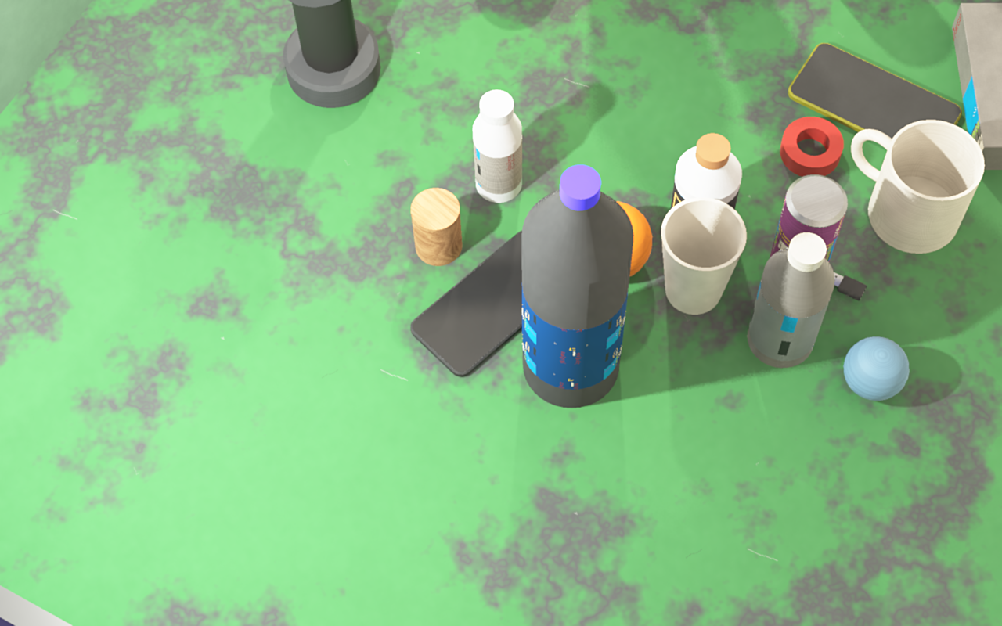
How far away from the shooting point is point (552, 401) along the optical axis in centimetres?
146.5

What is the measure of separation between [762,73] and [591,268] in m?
0.472

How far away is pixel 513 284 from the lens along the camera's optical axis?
4.985 feet

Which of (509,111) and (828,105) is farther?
(828,105)

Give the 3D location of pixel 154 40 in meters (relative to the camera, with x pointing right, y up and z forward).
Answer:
(-0.353, 0.278, 1.666)

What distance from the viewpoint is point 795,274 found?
136.5 cm

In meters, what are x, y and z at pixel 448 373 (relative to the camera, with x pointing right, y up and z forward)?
(-0.048, -0.055, 1.487)

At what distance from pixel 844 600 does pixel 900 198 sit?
0.365 meters

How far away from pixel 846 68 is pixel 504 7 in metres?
0.351

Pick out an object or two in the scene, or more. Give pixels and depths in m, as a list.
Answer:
- ball (876,368): 1.424 m

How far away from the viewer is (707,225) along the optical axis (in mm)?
1476

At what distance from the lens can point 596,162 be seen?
5.216ft

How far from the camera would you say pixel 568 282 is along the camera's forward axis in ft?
4.143

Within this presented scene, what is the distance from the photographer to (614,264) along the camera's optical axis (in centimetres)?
126.4

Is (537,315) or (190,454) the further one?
(190,454)

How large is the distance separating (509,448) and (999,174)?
55.1 centimetres

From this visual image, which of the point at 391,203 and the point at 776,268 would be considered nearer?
the point at 776,268

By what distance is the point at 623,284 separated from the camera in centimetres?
130.5
